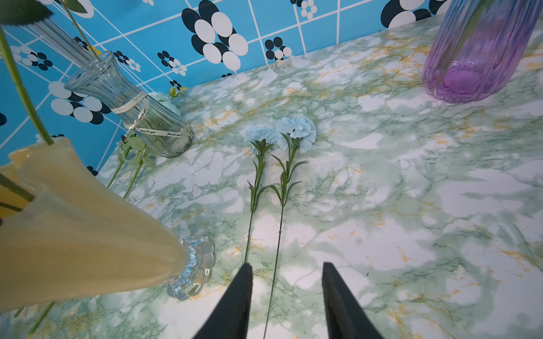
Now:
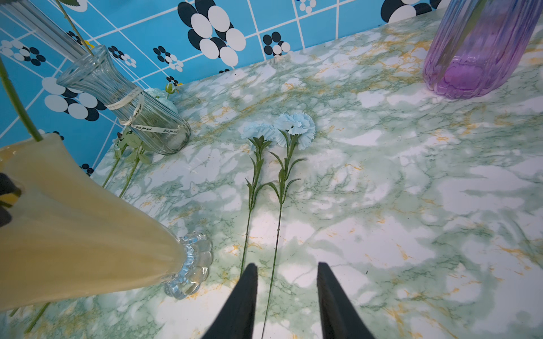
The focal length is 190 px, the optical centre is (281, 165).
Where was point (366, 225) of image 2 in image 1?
[367, 227]
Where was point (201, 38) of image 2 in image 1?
[204, 43]
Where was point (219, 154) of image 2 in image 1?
[222, 157]
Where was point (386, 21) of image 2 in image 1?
[386, 26]
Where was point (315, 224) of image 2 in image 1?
[316, 226]
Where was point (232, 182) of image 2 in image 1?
[235, 184]
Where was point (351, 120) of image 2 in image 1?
[351, 123]
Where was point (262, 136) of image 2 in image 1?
[264, 140]
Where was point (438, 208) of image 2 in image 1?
[438, 211]
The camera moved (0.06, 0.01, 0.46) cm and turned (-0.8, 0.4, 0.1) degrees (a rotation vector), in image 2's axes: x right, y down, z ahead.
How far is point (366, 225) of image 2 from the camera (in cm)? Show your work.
In image 1: (367, 227)
Lens distortion: small
Without the rotation = (367, 227) rotated by (0.8, -0.4, -0.1) degrees = (365, 224)
Disparity in x = 365 − 366 = -1 px, too small to triangulate
Estimated depth ≈ 25.1 cm
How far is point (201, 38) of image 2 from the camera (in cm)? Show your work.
In image 1: (204, 43)
Lens distortion: small, but non-square pixels can throw off triangulation
Estimated depth ≈ 53.3 cm
